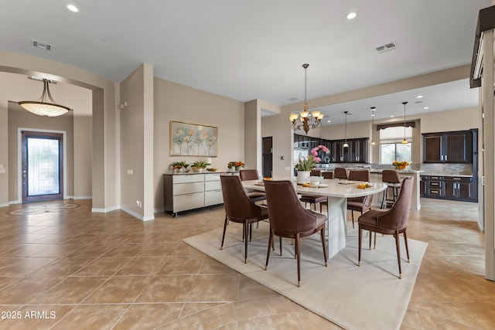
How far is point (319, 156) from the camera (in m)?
2.942
